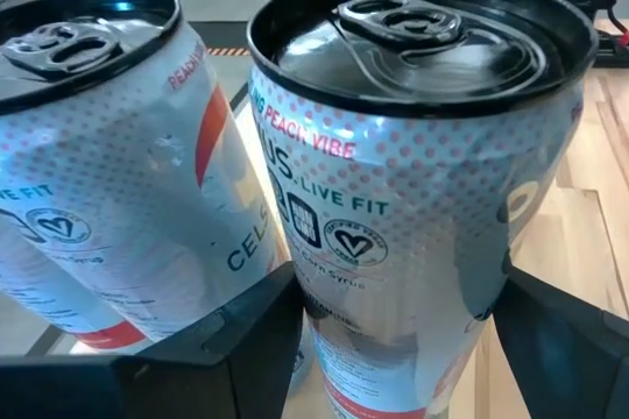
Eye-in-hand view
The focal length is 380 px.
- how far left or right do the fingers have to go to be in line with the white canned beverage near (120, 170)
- 5.8 centimeters left.
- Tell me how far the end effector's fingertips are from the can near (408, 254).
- About 4.5 centimeters.
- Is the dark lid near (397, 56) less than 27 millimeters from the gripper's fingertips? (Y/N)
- N.
